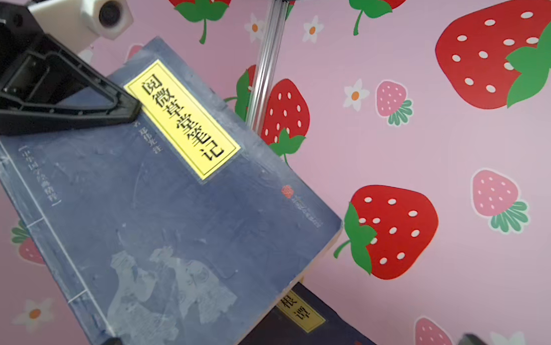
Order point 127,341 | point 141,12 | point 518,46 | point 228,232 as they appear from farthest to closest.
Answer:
point 141,12, point 518,46, point 228,232, point 127,341

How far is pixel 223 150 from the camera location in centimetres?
21.7

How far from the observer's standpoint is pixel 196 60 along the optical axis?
761 millimetres

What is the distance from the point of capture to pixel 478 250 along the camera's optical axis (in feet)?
1.693

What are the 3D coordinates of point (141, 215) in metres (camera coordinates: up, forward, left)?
(-0.023, 0.196, 0.076)

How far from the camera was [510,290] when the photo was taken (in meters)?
0.479

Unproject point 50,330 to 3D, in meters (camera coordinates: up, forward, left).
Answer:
(-0.288, 0.684, 0.438)

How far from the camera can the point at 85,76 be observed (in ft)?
0.762

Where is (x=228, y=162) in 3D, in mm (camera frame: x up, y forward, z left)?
(6, 213, 29)

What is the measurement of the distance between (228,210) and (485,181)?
48.4cm

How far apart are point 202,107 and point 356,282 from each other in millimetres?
548

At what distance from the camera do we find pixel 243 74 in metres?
0.849

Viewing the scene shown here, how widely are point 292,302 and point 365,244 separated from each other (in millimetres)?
323

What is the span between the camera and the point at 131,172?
209 mm

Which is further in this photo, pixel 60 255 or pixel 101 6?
pixel 101 6

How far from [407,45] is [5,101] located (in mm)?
641

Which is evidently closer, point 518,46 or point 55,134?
point 55,134

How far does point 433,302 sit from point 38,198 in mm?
572

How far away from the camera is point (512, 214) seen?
0.486m

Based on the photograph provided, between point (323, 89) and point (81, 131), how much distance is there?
637 mm

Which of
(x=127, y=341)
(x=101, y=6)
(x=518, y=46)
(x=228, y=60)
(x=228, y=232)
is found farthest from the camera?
(x=228, y=60)

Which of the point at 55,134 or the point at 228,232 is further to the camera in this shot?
the point at 55,134

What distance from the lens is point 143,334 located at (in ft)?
0.543
